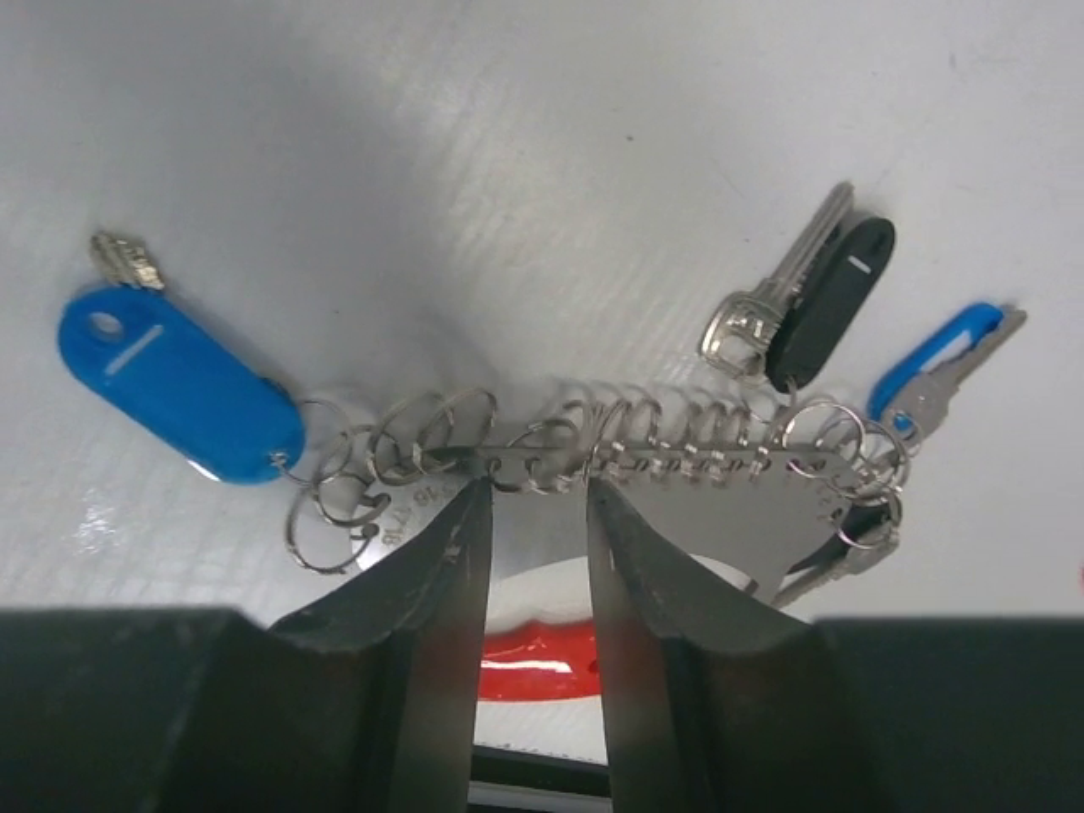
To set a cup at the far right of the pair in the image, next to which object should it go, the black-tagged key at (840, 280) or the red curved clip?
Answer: the black-tagged key
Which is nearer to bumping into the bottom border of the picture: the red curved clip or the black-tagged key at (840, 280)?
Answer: the red curved clip
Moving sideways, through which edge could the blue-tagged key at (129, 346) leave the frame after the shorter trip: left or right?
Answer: left
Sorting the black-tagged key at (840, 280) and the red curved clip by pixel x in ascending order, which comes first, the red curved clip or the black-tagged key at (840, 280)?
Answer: the red curved clip
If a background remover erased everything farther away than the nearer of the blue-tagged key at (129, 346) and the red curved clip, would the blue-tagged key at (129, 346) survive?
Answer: yes
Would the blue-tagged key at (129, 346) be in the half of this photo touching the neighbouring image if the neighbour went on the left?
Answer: yes
